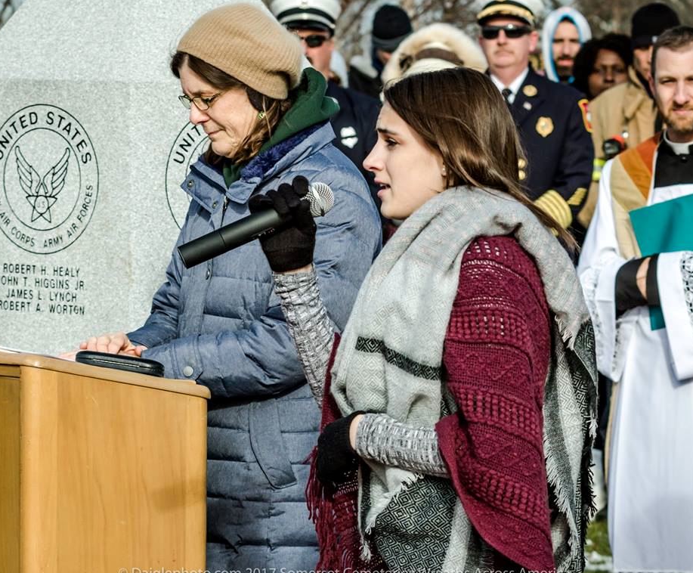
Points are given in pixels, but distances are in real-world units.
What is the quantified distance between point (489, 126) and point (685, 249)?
3.93 metres

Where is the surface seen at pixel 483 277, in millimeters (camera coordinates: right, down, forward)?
(296, -19, 5045)

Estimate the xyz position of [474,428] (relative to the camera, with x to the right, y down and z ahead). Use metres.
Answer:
(0.27, 0.30, 4.86)

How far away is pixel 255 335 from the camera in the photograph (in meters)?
6.50

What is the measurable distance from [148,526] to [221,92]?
1744mm

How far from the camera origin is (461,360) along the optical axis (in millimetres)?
4952

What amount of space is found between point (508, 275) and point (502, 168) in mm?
529

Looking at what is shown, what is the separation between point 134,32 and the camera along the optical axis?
8.90 meters

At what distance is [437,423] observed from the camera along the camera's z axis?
5010 mm

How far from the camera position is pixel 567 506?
532cm

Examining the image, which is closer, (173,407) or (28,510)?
(28,510)

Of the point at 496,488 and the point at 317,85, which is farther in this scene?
the point at 317,85

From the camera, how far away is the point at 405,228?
211 inches

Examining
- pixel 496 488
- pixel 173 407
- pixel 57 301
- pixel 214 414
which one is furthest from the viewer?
pixel 57 301

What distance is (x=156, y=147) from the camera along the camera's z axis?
878cm

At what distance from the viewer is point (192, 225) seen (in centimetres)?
720

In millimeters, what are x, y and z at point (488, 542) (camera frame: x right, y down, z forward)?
(295, 532, 4841)

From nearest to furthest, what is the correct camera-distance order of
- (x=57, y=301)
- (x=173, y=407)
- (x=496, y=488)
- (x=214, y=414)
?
(x=496, y=488) < (x=173, y=407) < (x=214, y=414) < (x=57, y=301)

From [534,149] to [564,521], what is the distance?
6.96 metres

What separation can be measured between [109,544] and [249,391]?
1364 mm

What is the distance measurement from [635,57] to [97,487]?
30.9 ft

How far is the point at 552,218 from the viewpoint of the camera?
5645 millimetres

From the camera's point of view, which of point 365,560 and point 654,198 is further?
point 654,198
